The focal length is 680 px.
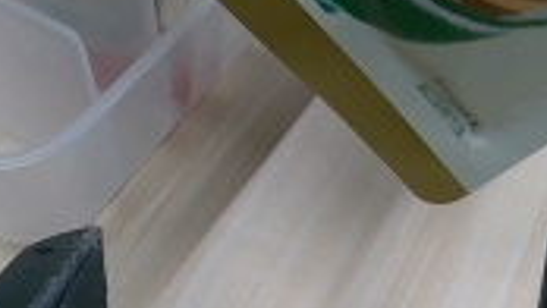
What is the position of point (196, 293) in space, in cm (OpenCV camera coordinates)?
(-2.1, 3.9, 18.6)

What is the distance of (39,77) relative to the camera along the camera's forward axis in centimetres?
17.5

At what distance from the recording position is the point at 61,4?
0.192 m

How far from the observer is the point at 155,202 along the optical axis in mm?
203

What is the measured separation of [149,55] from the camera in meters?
0.174

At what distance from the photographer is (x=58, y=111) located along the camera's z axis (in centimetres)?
18.4

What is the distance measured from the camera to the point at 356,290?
19.0 centimetres

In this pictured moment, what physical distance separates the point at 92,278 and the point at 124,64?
0.363 feet

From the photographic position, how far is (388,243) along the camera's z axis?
0.658 feet

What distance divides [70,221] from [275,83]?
8.7cm

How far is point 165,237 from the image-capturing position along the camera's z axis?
196mm

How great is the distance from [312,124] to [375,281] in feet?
0.195

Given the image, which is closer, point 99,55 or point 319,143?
point 99,55

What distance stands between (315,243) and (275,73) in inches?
2.69

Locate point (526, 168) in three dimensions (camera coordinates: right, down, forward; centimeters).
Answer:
(8.2, 0.5, 22.3)

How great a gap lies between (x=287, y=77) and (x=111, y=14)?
74 millimetres

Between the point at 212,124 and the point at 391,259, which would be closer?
the point at 391,259

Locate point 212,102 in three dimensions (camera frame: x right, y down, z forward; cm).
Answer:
(-2.0, -1.7, 22.9)

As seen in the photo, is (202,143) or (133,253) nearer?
(133,253)

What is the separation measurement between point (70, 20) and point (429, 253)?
0.122 m

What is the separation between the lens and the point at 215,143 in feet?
0.717
